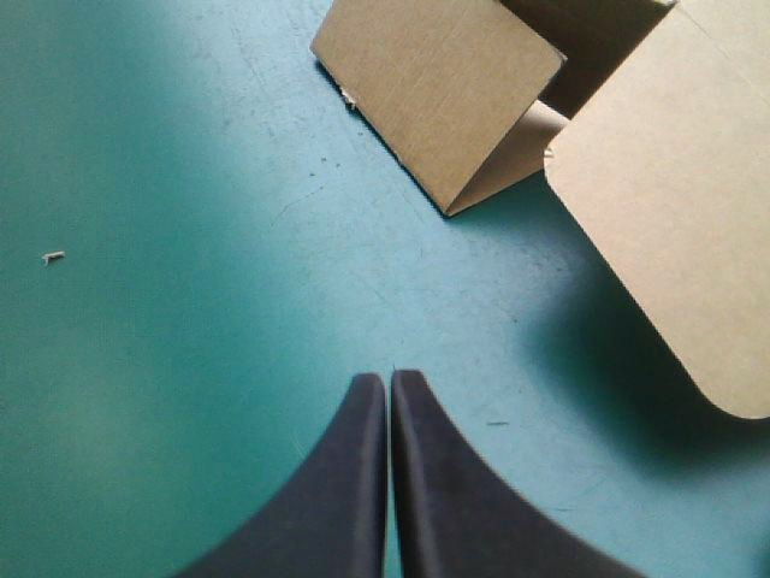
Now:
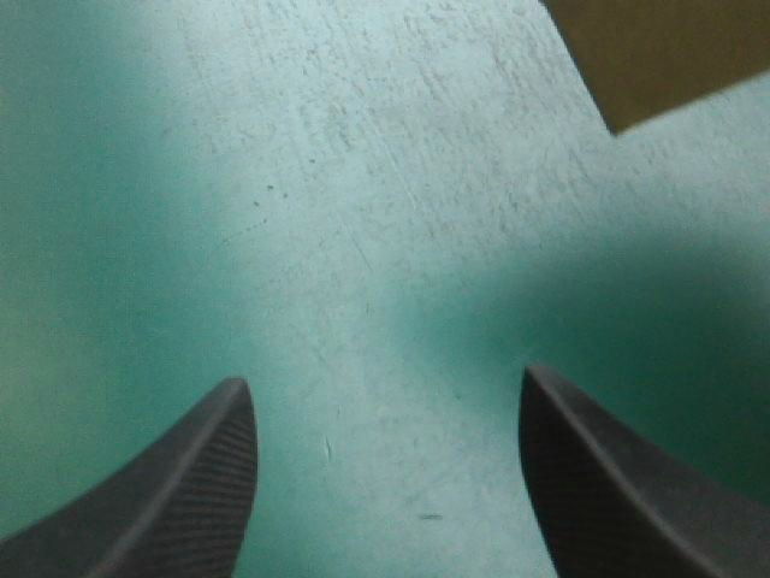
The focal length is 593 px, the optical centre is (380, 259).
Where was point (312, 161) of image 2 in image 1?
[360, 134]
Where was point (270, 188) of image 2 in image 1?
[323, 160]
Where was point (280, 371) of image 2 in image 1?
[346, 311]
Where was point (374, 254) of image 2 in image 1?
[424, 206]
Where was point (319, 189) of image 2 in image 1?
[368, 156]
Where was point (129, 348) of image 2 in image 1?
[210, 301]
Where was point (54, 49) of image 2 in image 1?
[127, 66]
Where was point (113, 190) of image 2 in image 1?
[186, 174]
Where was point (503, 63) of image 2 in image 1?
hidden
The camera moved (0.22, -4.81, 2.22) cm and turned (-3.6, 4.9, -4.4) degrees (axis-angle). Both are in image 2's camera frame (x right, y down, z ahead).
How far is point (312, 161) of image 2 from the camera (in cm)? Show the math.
Match in image 1: (360, 134)
Lens distortion: small
Corrected for the turn = (360, 134) rotated by (3.6, -4.9, 4.4) degrees = (320, 90)
Parallax in y = 90 - 161 = -71 px
Pixels from centre = 90 - 259 = -169 px
Depth = (focal length * move down - pixels from centre * move ahead) / parallax = (593 * (-4.81) - (-169) * 2.22) / (-71) = (-2852.33 - (-375.18)) / (-71) = -2477.15 / (-71) = 34.9 cm
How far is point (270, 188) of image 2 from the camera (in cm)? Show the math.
Match in image 1: (323, 160)
Lens distortion: small
Corrected for the turn = (323, 160) rotated by (3.6, -4.9, 4.4) degrees = (280, 114)
Parallax in y = 114 - 188 = -74 px
Pixels from centre = 114 - 259 = -145 px
Depth = (focal length * move down - pixels from centre * move ahead) / parallax = (593 * (-4.81) - (-145) * 2.22) / (-74) = (-2852.33 - (-321.9)) / (-74) = -2530.43 / (-74) = 34.2 cm
